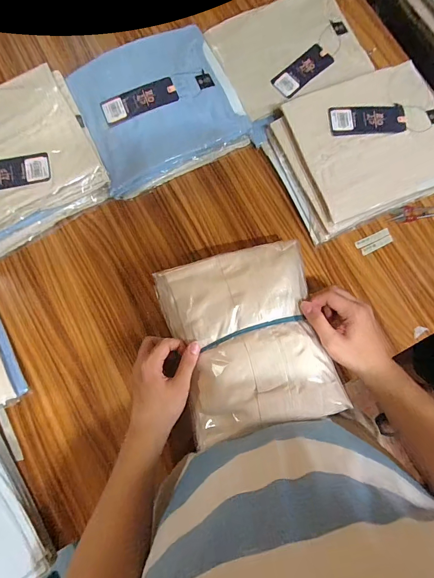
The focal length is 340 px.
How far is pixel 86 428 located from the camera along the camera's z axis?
1.683 feet

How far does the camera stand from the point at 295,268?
1.602 feet

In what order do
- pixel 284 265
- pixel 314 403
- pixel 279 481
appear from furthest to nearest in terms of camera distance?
pixel 284 265
pixel 314 403
pixel 279 481

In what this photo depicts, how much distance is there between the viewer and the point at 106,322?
0.546 meters

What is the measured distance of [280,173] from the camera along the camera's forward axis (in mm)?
579

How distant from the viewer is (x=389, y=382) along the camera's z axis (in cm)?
42.1

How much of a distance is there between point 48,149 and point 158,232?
0.653 feet

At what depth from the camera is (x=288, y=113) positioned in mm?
517

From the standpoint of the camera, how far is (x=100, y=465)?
1.646ft

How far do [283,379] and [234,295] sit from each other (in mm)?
129

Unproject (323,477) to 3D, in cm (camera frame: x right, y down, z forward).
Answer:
(9.3, 16.4, 29.3)

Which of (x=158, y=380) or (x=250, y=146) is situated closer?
(x=158, y=380)

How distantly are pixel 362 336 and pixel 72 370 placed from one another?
16.99 inches

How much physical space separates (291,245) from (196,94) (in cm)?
28.5

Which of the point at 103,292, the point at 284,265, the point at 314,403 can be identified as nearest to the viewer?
the point at 314,403

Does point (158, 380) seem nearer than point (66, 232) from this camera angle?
Yes

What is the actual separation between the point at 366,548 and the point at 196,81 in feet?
1.982

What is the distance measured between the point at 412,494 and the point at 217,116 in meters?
0.554

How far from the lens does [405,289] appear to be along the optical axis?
0.564 meters

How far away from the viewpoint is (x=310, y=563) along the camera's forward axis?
0.210 meters

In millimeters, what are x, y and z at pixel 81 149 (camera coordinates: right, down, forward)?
(-200, -205, 497)

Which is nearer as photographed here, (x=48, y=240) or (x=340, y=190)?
(x=340, y=190)

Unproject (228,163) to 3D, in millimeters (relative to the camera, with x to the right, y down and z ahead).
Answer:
(20, -223, 600)
